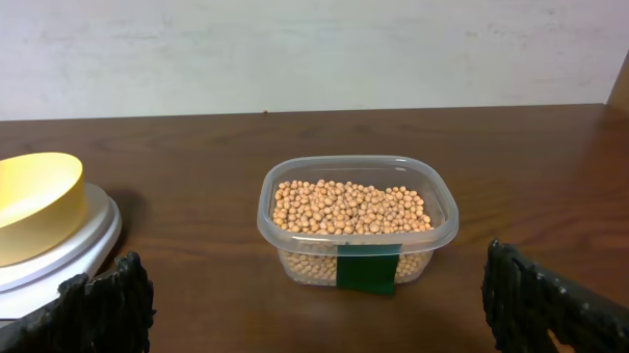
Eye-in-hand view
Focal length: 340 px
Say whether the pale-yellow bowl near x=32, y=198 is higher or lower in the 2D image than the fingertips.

Higher

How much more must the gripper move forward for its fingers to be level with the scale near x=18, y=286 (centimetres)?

Around 13.1 cm

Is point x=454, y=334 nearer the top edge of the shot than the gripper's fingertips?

No

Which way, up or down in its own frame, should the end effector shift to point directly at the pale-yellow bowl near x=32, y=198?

Down

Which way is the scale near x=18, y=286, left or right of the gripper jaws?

Left

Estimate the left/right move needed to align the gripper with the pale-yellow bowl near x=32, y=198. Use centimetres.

Left 27.3 cm

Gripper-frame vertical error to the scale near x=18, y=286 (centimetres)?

Down 13.1 cm

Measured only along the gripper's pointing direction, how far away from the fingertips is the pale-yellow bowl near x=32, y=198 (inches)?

Around 8.4 in

